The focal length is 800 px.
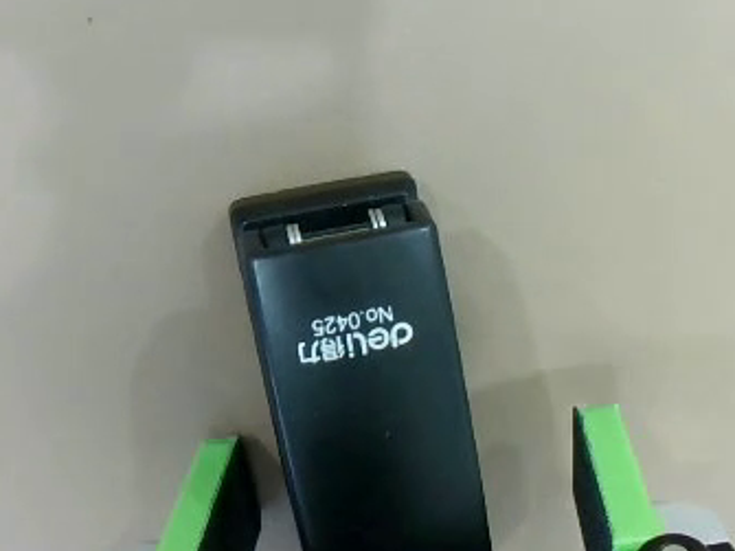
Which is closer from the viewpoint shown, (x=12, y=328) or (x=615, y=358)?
(x=12, y=328)

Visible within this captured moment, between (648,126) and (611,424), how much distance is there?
58 millimetres

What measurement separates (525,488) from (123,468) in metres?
0.086

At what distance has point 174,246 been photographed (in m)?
0.140

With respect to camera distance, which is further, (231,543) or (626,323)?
(626,323)

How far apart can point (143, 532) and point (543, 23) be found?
0.427ft

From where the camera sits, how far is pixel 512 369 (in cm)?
15.9

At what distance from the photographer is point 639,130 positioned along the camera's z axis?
0.483 feet

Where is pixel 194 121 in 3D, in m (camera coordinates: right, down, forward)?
(-0.030, -0.027, 0.134)

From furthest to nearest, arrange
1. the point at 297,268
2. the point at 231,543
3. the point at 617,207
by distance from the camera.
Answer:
the point at 617,207
the point at 231,543
the point at 297,268

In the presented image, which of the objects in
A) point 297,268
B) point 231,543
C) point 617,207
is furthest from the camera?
point 617,207

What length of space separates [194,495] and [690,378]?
110mm

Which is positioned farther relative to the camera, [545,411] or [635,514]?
[545,411]

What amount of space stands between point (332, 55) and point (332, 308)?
0.049 m

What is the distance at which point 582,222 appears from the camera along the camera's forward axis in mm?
151

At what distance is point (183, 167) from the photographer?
0.447 ft

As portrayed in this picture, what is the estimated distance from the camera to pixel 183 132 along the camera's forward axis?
13.4cm

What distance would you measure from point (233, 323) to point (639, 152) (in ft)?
0.278

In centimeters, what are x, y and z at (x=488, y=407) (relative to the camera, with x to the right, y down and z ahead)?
(2.5, 2.7, 16.1)

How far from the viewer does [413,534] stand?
11.3 cm

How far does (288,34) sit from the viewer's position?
131 millimetres

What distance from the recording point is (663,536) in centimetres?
10.4

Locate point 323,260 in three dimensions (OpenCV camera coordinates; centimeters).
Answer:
(-0.6, -0.2, 10.9)
